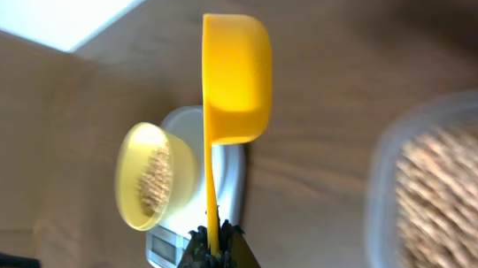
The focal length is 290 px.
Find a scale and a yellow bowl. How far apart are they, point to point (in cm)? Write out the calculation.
Scale: pixel (182, 124), depth ≈ 35.2 cm
Yellow bowl: pixel (147, 137), depth ≈ 35.1 cm
Difference across the image ≈ 4.6 cm
Depth difference = 35.2 − 35.1 = 0.1 cm
Straight-line distance = √(difference across the image² + depth difference²) = √(4.6² + 0.1²) = 4.6 cm
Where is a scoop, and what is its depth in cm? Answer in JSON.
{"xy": [235, 44], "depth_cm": 11.4}
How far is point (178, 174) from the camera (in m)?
0.296
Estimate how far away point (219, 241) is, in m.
0.088
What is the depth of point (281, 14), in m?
0.315
